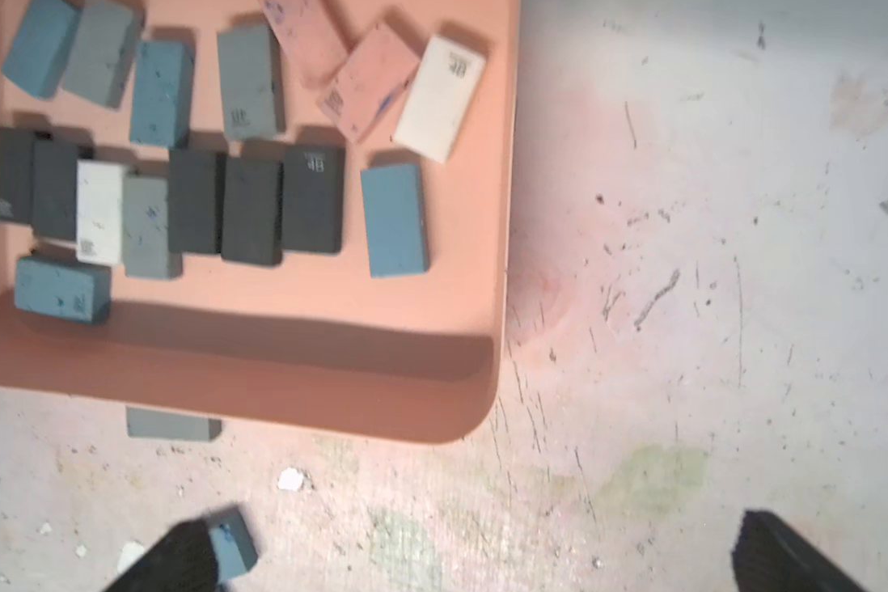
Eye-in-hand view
> Going sideways from the right border of the picture to the blue eraser near (41,44), would the path cross the black eraser near (316,165)'s horizontal position?
yes
> If the photo were cut along a vertical line running between the blue eraser near (41,44) and the black eraser near (316,165), which piece would hold the black eraser near (316,165), the right or left one?
right
> A scanner reads this picture one horizontal line at a time, beginning with the top line. Which of the blue eraser near (41,44) or the black eraser near (316,165) does it reach first?
the blue eraser
